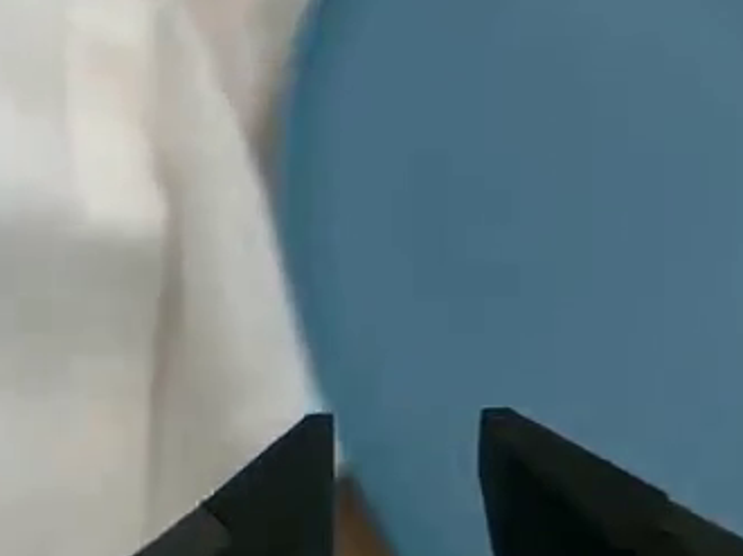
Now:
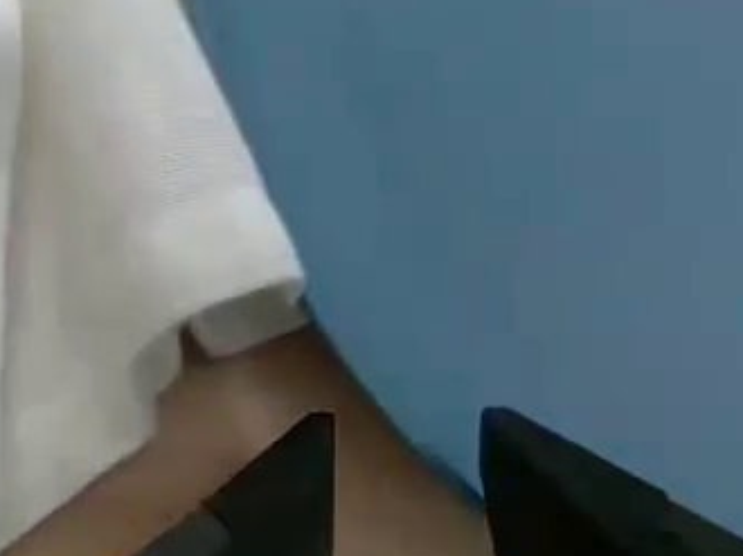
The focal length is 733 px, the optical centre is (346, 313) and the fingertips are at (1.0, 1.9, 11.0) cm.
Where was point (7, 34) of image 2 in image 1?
[153, 234]
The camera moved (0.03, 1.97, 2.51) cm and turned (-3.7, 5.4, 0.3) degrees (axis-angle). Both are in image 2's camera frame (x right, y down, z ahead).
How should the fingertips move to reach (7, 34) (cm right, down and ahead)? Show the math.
Same point in image 1: (153, 234)
Lens distortion: small
Corrected for the turn = (153, 234) rotated by (3.7, -5.4, -0.3) degrees = (74, 184)
Parallax in y = 184 − 34 = 150 px
Pixels from centre = 184 − 313 = -129 px
Depth = (focal length × move down − pixels from centre × move ahead) ÷ parallax = (733 × 1.97 − (-129) × 2.51) ÷ 150 = (1444.01 − (-323.79)) ÷ 150 = 1767.8 ÷ 150 = 11.8 cm
Right of the camera = (x − centre x) × depth ÷ focal length = (7 − 346) × 11.8 ÷ 733 = -5.5 cm
Down from the camera = (y − centre y) × depth ÷ focal length = (34 − 313) × 11.8 ÷ 733 = -4.5 cm
From the fingertips = (right, down, depth) − fingertips = (-5.5, -4.5, 11.8) − (1.0, 1.9, 11.0) = (-6.5, -6.4, 0.8) cm
Would the fingertips close on that exact spot? no
